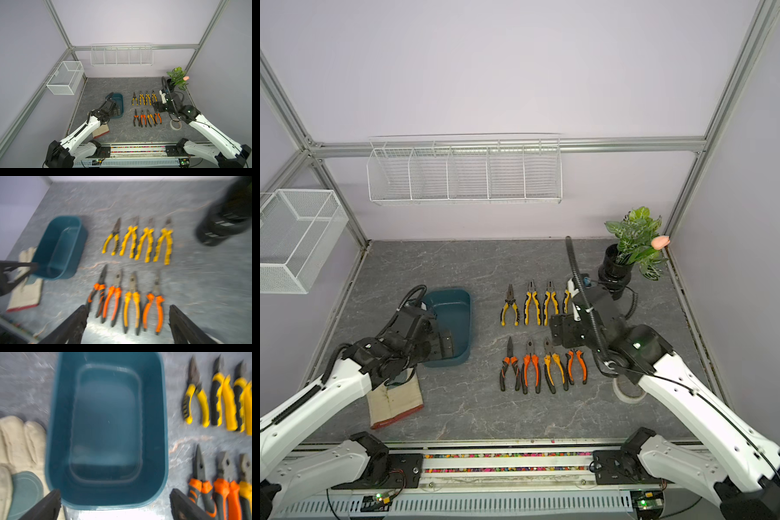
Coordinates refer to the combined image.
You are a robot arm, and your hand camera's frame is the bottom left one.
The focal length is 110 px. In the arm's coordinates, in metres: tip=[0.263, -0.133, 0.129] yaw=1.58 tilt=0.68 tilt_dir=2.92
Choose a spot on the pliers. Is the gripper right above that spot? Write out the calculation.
Pliers: pixel (228, 403)
Going straight down, the gripper lands at: (101, 473)
Offset right in the image ≈ 0.292 m
Offset up in the image ≈ 0.141 m
Image right, in the arm's axes = (cos(yaw), sin(yaw)) = (cos(1.58), sin(1.58)) = (-0.009, 1.000)
Image up, in the arm's axes = (-sin(yaw), cos(yaw)) = (-1.000, -0.009)
Move = offset right × image right + offset up × image up = 0.292 × (-0.009, 1.000) + 0.141 × (-1.000, -0.009) = (-0.144, 0.291) m
New position = tip + move = (0.263, -0.133) + (-0.144, 0.291) = (0.119, 0.158) m
Distance to move = √((-0.144)² + 0.291²) = 0.325 m
Lined up (within 0.02 m)? 0.325 ≥ 0.02, so no
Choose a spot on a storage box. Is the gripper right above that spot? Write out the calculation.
Storage box: pixel (62, 420)
Going straight down, the gripper lands at: (101, 473)
Offset right in the image ≈ -0.065 m
Offset up in the image ≈ 0.082 m
Image right, in the arm's axes = (cos(yaw), sin(yaw)) = (cos(1.58), sin(1.58)) = (-0.009, 1.000)
Image up, in the arm's axes = (-sin(yaw), cos(yaw)) = (-1.000, -0.009)
Move = offset right × image right + offset up × image up = -0.065 × (-0.009, 1.000) + 0.082 × (-1.000, -0.009) = (-0.081, -0.066) m
New position = tip + move = (0.263, -0.133) + (-0.081, -0.066) = (0.182, -0.199) m
Distance to move = √((-0.081)² + (-0.066)²) = 0.104 m
Lined up (within 0.02 m)? 0.104 ≥ 0.02, so no
